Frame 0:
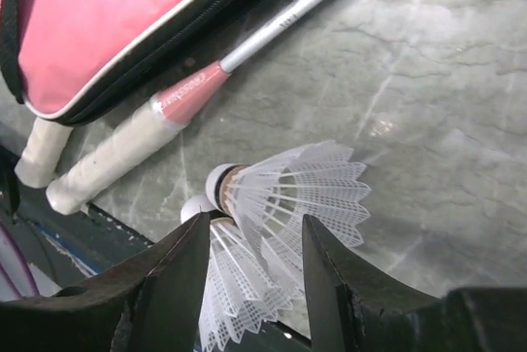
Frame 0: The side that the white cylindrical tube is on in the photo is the left.
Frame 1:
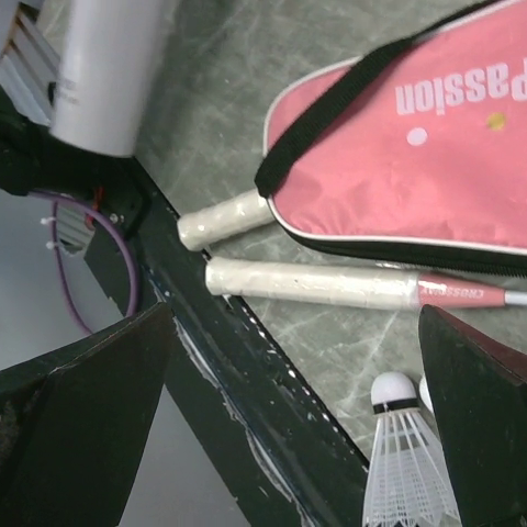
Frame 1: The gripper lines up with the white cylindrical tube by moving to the left.
